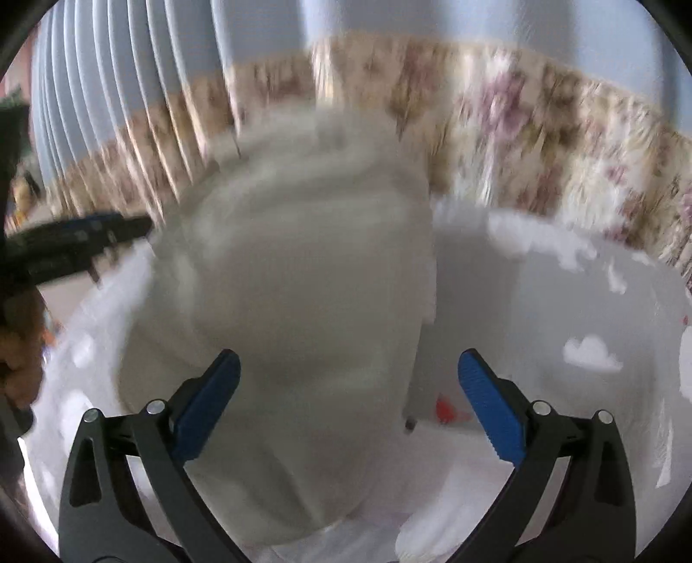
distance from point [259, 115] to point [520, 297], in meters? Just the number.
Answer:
0.505
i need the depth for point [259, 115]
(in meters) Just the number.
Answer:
0.418
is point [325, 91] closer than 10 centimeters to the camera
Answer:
no
